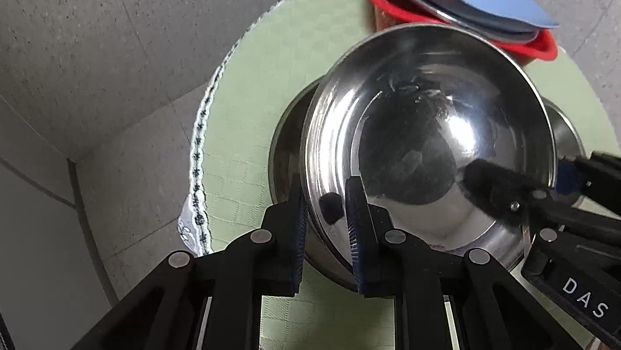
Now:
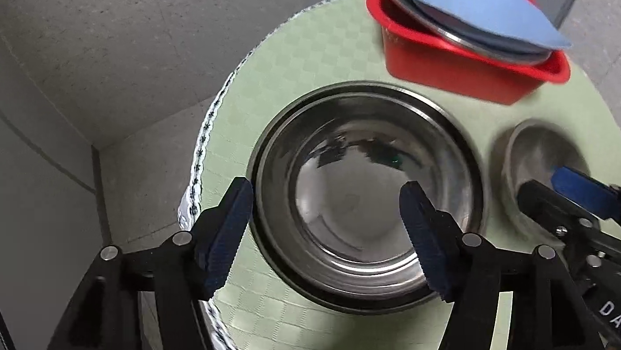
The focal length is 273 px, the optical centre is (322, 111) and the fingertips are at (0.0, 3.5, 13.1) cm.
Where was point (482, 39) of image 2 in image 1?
[474, 18]
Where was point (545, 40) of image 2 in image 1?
[534, 20]
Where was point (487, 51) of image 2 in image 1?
[479, 30]
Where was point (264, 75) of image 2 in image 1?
[254, 67]
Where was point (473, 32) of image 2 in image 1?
[466, 12]
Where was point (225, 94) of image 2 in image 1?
[215, 90]
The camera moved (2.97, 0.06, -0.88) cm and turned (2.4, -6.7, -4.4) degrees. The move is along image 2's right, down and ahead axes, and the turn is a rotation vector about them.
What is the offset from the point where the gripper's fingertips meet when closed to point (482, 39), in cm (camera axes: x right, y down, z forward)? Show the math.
Match in image 1: (474, 18)
Lens distortion: too large to triangulate
Estimated depth ≈ 21.2 cm
Right of the camera ≈ 14.6 cm
Down from the camera ≈ -6.6 cm
From the fingertips = (right, down, depth) - fingertips = (14.6, -6.6, 21.2) - (0.0, 3.5, 13.1) = (14.6, -10.1, 8.1) cm
Would the fingertips close on that exact spot? no
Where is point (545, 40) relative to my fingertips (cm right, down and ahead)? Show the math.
Match in image 1: (534, 20)
Lens distortion: too large to triangulate
Estimated depth ≈ 20.4 cm
Right of the camera ≈ 23.0 cm
Down from the camera ≈ -7.3 cm
From the fingertips = (right, down, depth) - fingertips = (23.0, -7.3, 20.4) - (0.0, 3.5, 13.1) = (23.0, -10.8, 7.3) cm
Would the fingertips close on that exact spot? no
